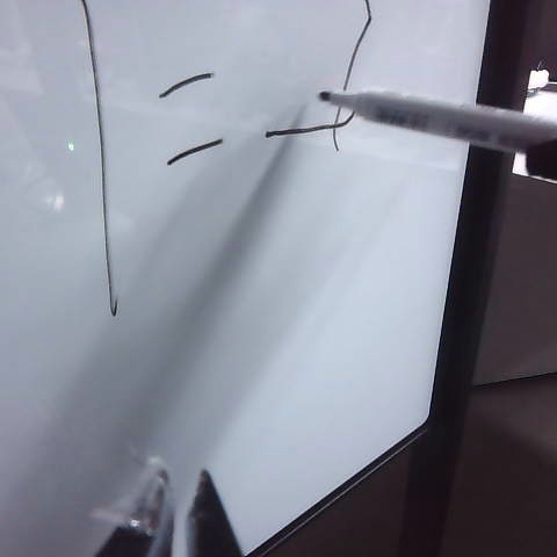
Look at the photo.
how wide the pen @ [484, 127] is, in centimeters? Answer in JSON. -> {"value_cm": 1.3}
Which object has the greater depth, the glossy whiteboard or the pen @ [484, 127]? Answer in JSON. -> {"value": "glossy whiteboard"}
